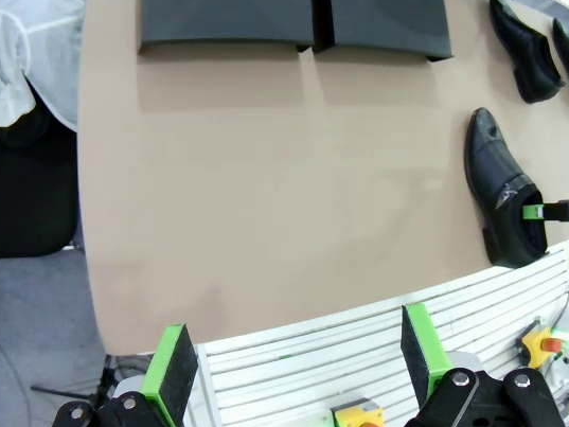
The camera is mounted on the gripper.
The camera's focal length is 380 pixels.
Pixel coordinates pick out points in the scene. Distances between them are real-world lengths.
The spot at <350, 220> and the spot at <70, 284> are one hundred six centimetres apart.
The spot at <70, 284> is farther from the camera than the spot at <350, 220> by sixty-four centimetres.
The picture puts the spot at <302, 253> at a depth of forty-eight centimetres.
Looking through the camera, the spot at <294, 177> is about forty-nine centimetres away.
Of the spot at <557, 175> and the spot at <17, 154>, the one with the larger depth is the spot at <17, 154>.
